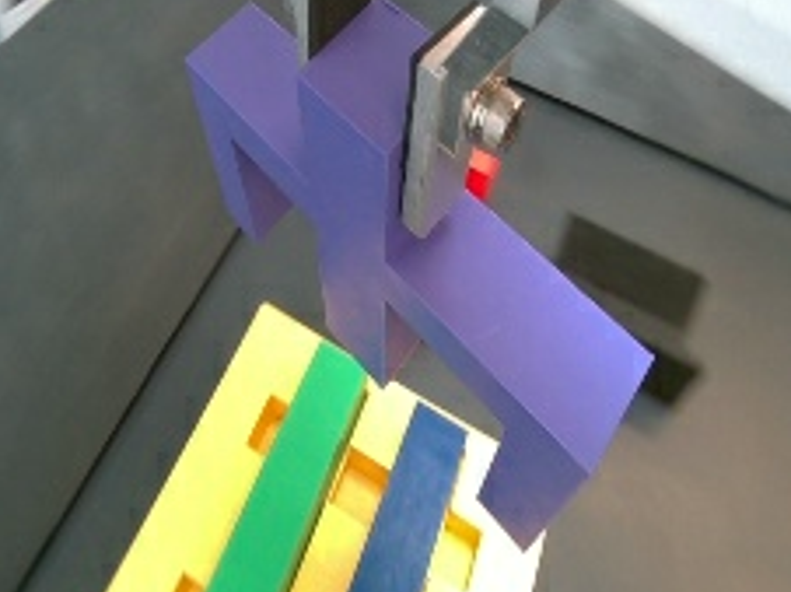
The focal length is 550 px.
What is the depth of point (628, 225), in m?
0.531
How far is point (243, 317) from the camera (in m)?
0.481
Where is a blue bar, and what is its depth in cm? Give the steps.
Position in the image: (414, 544)
Edges: (366, 553), (426, 573)
Size in pixels = √((426 − 366)² + (573 − 553)²) = 63 px
Actual size ≈ 3.5 cm
Depth = focal length × actual size / size in pixels = 550 × 3.5 / 63 = 30.6 cm
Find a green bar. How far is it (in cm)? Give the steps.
Position in the image: (271, 527)
Edges: (241, 521), (302, 548)
Size in pixels = √((302 − 241)² + (548 − 521)²) = 67 px
Actual size ≈ 3.8 cm
Depth = focal length × actual size / size in pixels = 550 × 3.8 / 67 = 31.2 cm
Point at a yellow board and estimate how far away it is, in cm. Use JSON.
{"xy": [166, 579], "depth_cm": 33.1}
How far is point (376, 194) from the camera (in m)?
0.143
